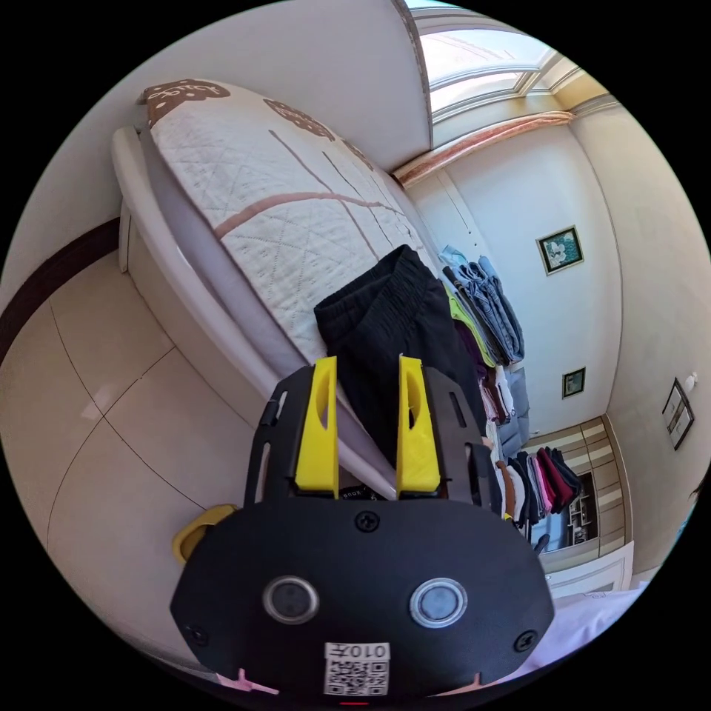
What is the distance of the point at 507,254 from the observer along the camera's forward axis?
221.9cm

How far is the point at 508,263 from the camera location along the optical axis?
2.287m

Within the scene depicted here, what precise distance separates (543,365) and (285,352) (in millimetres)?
4247

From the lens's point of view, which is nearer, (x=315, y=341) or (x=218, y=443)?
(x=315, y=341)

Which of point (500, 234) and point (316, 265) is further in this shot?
point (500, 234)

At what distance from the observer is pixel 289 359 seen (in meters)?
0.285

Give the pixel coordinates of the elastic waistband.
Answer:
[369, 304]

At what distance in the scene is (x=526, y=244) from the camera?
2017mm

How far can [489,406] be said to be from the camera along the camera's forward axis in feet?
3.783

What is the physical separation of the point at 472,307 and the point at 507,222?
2503 mm

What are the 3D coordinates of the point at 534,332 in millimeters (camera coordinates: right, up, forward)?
(2897, 469, 2620)

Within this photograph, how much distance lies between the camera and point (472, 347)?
0.949 metres

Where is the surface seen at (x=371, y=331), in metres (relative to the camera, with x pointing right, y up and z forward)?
(0.018, 0.036, 0.246)

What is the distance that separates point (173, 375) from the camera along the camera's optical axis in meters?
0.635

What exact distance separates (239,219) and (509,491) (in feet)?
5.753

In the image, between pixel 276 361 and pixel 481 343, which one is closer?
pixel 276 361

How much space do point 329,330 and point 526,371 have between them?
4.147 metres

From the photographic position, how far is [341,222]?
0.317 m
